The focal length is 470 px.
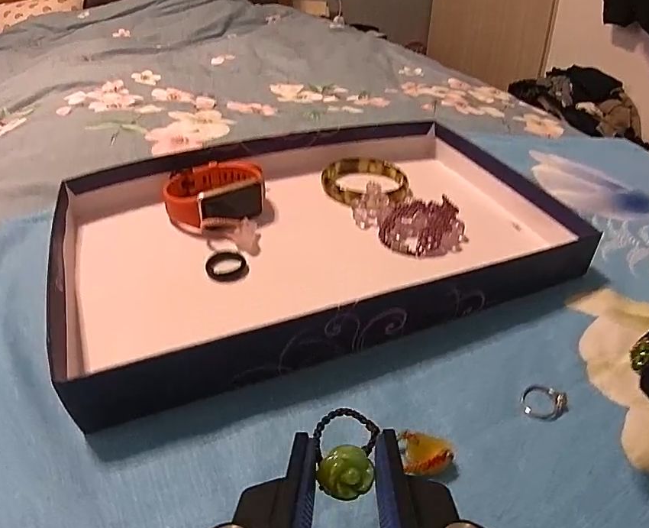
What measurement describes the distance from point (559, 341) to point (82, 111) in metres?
0.647

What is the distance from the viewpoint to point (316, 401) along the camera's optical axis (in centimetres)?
18.7

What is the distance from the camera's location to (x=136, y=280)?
0.802ft

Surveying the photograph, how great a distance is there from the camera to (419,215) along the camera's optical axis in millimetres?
288

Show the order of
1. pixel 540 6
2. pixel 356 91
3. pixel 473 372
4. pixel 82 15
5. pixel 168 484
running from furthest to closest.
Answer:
pixel 540 6 → pixel 82 15 → pixel 356 91 → pixel 473 372 → pixel 168 484

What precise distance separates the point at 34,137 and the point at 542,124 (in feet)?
2.776

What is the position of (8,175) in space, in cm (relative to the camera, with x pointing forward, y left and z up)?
(46.1, 37.3, 11.7)

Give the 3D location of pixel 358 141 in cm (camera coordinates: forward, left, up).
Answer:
(36.4, -2.6, 9.7)

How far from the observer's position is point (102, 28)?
4.773 ft

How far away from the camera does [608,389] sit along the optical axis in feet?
0.638

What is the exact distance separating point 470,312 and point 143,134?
0.466 metres

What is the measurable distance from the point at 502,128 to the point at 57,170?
26.51 inches

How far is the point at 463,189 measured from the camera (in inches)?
13.69

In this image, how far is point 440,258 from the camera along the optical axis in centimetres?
27.2

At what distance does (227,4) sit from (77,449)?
185.5cm

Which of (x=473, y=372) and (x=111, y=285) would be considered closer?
(x=473, y=372)

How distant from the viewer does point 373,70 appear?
103.3 cm

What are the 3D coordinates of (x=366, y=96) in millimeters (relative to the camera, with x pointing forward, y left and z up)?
(850, -76, 318)

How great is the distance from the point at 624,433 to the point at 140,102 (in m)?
0.716

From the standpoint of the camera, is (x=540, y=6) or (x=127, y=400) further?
(x=540, y=6)

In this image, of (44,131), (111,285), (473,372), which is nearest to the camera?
(473,372)

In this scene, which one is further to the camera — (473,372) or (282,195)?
(282,195)

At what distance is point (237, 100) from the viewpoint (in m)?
0.797
